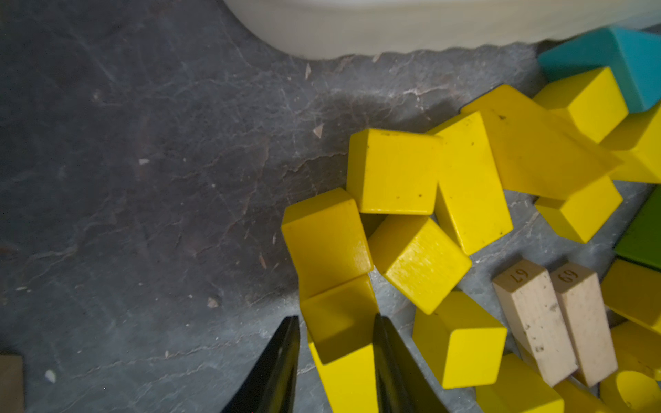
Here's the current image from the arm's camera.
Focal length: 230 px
What horizontal-and-vertical displacement aligns the gripper with the yellow cube located at (460, 337)?
Answer: right: 5.8 centimeters, down: 1.2 centimeters
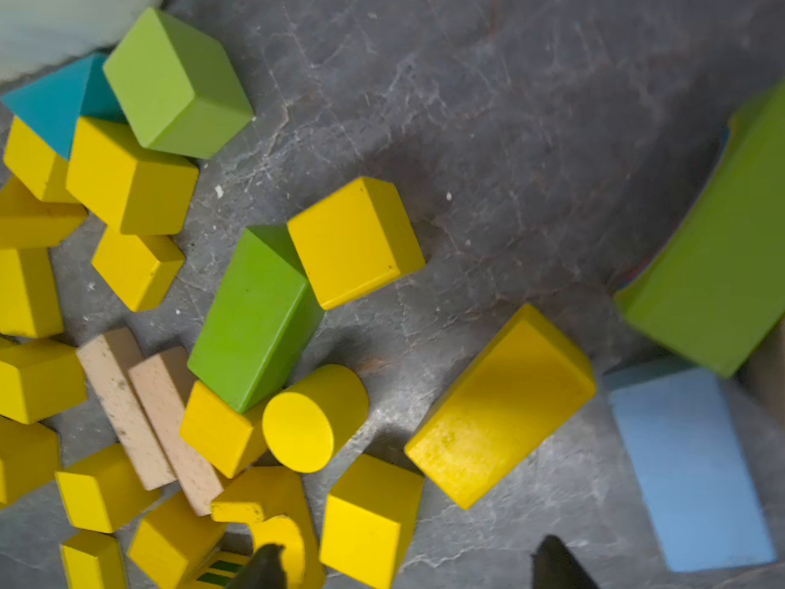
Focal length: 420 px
What horizontal-and-vertical displacement aligns the gripper with the yellow cylinder located at (316, 413)?
Answer: left: 3.2 centimeters, up: 0.0 centimeters
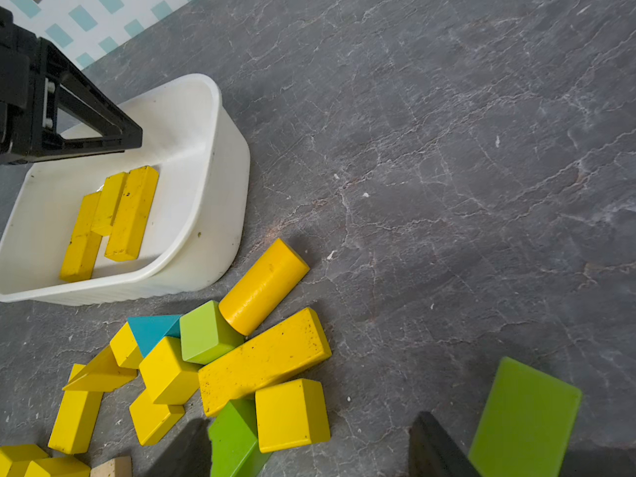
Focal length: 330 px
What horizontal-and-vertical displacement aligns the gripper with the white tub located at (193, 139)?
Answer: left: 11.3 centimeters, up: 3.7 centimeters
